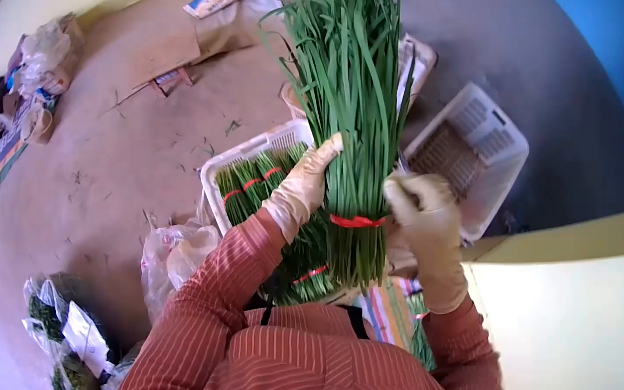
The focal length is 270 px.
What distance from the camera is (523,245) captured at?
100.7 cm

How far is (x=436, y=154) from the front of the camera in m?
1.357

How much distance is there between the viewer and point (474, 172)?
133.6 cm

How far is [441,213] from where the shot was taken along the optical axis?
27.0cm

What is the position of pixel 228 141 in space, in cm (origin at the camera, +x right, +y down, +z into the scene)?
(-44.8, -28.0, 136.6)

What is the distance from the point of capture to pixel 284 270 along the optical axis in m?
0.885

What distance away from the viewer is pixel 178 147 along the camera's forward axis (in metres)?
1.371

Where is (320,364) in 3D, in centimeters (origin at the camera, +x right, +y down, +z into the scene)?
(0.4, 15.7, 21.1)

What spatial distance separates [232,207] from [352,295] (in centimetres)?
55.6

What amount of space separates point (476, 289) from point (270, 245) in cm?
103.1

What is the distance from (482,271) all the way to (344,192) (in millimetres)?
947

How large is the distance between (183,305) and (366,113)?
31.4cm

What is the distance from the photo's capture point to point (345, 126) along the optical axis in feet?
1.041

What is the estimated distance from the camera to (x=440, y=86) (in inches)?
61.35

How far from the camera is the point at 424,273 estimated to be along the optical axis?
28.2 centimetres

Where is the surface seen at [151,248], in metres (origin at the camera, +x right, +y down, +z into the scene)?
(-0.781, 0.256, 1.106)

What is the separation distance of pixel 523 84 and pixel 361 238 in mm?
2036

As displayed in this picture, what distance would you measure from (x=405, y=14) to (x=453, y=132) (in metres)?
1.288
